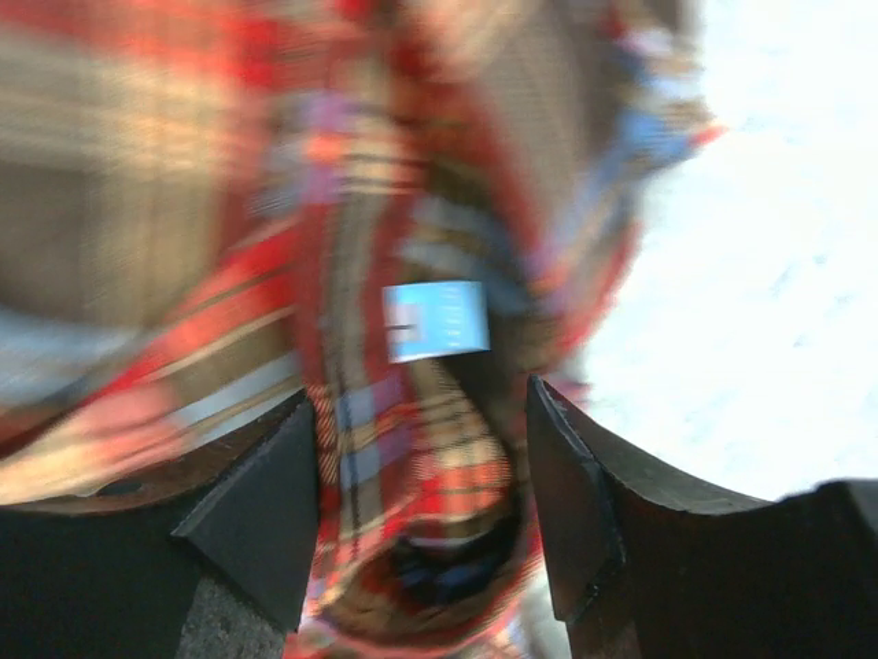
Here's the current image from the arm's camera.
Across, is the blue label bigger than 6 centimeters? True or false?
False
